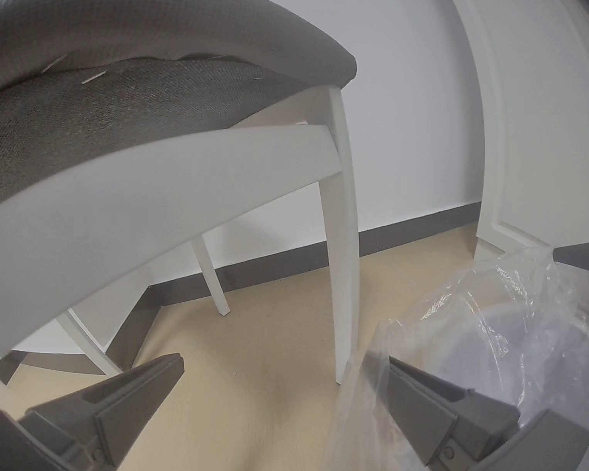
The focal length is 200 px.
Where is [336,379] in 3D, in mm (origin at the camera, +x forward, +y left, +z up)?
(290, -79, -245)

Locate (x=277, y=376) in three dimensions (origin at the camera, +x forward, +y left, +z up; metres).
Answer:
(0.327, 0.028, -0.271)

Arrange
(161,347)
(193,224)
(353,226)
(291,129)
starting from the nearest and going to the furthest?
(193,224) → (291,129) → (353,226) → (161,347)

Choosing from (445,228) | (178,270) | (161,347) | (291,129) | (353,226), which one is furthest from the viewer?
(445,228)

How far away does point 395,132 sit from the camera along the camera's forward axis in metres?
0.561

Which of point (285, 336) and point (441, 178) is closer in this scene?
point (285, 336)

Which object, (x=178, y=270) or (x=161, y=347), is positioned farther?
(x=178, y=270)

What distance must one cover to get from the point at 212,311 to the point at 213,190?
22.11 inches

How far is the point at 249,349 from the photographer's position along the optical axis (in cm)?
39.6

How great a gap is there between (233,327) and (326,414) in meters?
0.311

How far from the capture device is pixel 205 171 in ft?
0.220

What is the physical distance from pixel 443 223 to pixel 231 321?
84.9 cm

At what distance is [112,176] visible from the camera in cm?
4.2

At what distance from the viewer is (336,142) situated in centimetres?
15.0

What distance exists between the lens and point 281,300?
0.541 metres

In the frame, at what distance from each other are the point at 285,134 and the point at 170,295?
672mm

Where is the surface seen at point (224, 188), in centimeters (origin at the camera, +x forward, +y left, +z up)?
(7.6, 2.8, 1.9)

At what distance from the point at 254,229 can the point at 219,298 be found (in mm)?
219

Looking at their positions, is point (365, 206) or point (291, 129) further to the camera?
point (365, 206)

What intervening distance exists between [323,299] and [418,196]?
19.52 inches

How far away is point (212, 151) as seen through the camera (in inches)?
2.71

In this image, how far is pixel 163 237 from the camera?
0.059 metres

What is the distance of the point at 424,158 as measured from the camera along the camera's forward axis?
61.1 cm
